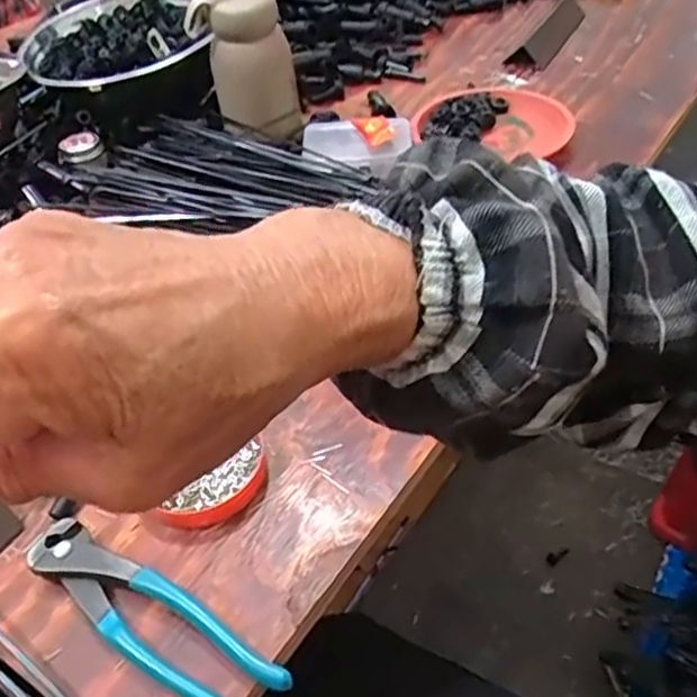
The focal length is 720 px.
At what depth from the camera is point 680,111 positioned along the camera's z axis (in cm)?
72.0

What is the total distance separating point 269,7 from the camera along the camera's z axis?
2.159ft

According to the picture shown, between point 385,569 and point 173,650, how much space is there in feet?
2.952

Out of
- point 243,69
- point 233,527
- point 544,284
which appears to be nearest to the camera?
point 544,284

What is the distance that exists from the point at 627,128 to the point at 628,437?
1.776 feet

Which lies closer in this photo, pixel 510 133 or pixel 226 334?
pixel 226 334

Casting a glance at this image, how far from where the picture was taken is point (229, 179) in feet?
2.121

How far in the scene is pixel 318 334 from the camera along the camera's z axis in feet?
0.628

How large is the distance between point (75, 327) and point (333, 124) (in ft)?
2.004

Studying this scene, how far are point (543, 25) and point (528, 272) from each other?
814 millimetres

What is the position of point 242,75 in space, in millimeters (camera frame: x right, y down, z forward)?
(-102, -261, 691)

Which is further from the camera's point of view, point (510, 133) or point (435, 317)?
point (510, 133)

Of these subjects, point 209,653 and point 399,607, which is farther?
point 399,607

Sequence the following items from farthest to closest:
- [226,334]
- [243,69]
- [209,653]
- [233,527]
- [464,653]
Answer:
1. [464,653]
2. [243,69]
3. [233,527]
4. [209,653]
5. [226,334]

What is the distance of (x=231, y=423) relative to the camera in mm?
183

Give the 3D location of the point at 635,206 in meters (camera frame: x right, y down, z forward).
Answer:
(0.105, -0.052, 0.259)

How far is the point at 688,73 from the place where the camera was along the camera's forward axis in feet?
2.716

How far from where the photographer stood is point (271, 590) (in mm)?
396

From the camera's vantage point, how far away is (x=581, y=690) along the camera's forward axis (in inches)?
41.97

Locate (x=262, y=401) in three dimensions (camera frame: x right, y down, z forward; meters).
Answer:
(-0.022, 0.014, 0.184)

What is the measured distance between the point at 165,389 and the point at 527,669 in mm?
1091

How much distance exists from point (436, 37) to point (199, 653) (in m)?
0.785

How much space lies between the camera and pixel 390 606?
121.7cm
